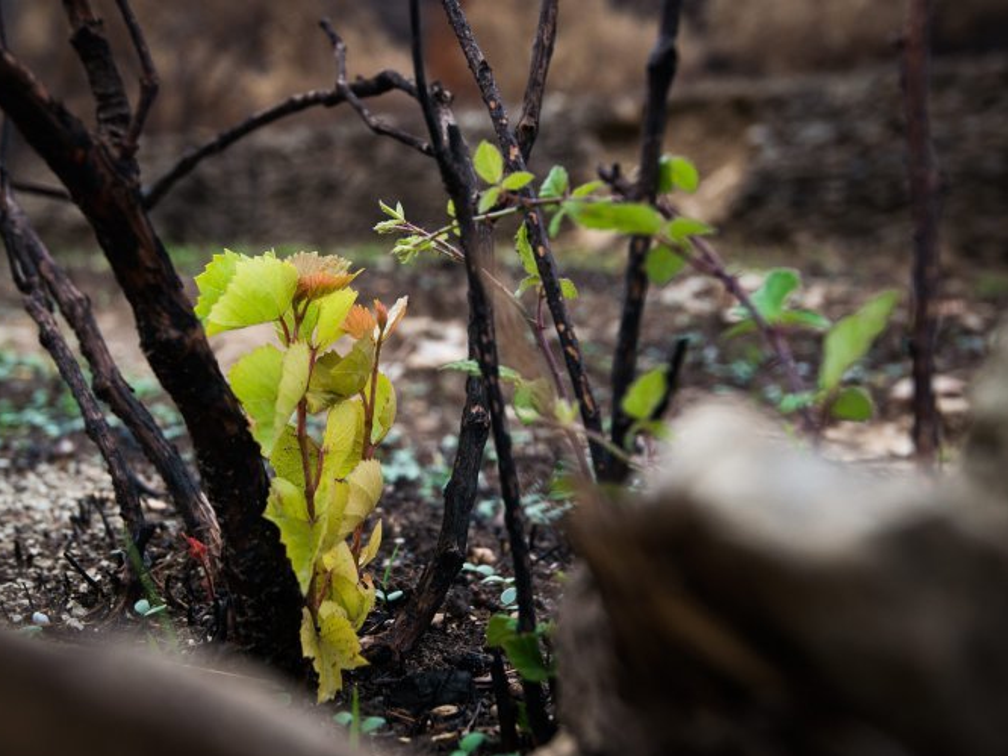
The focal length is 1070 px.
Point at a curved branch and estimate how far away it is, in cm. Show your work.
Position in the image: (271, 117)
Edges: (144, 190), (395, 71)
Size in pixels = √((395 − 144)² + (190 − 71)²) = 278 px
Actual size ≈ 16.7 cm
Distance from the camera = focal length × actual size ÷ size in pixels = 1070 × 16.7 ÷ 278 = 64.3 cm
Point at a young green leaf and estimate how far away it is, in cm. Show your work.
Position in the image: (294, 527)
Edges: (276, 476), (306, 593)
Size in pixels = √((306 − 276)² + (593 − 476)²) = 121 px
Actual size ≈ 5.9 cm
Distance from the camera = focal length × actual size ÷ size in pixels = 1070 × 5.9 ÷ 121 = 52.2 cm
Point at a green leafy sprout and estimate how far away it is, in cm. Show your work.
Position in the image: (286, 441)
Edges: (289, 256), (338, 690)
Size in pixels = √((338 − 289)² + (690 − 256)²) = 437 px
Actual size ≈ 21.9 cm
Distance from the camera = focal length × actual size ÷ size in pixels = 1070 × 21.9 ÷ 437 = 53.6 cm
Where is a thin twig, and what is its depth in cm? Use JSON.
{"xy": [23, 270], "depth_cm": 72.6}
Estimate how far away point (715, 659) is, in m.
0.354
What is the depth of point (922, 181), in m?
0.441
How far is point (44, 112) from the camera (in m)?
0.451
